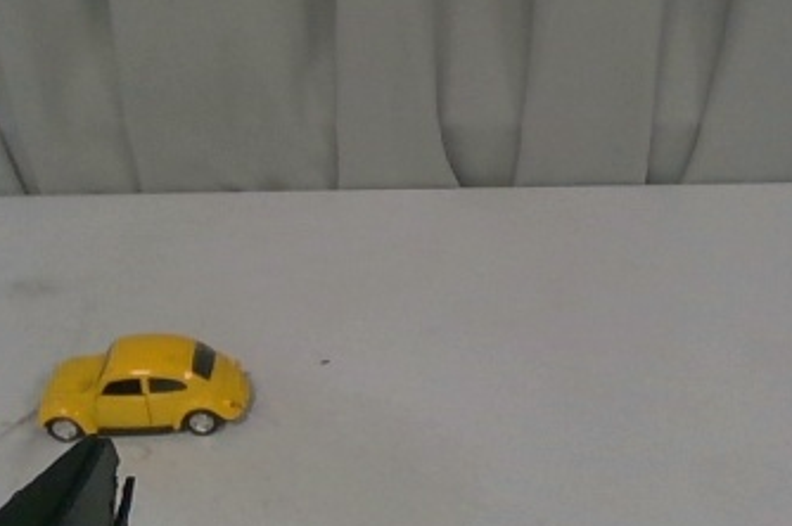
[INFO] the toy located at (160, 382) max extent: 0.10 meters.
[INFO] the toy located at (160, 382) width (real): 0.05 meters.
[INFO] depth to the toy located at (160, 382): 0.46 meters.
